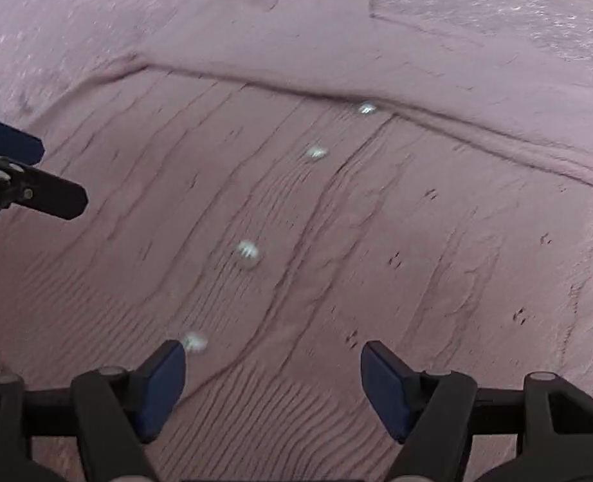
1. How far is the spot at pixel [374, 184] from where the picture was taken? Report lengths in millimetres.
The camera is 260mm from the spot at pixel [374, 184].
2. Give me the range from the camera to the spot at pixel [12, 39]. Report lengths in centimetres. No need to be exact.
Around 48cm.
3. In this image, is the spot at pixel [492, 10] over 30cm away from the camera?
yes
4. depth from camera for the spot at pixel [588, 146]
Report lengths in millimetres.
Depth: 279mm.
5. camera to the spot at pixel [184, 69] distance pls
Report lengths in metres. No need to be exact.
Estimated at 0.37m.
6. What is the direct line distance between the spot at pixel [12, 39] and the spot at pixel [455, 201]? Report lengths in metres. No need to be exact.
Somewhere around 0.55m.
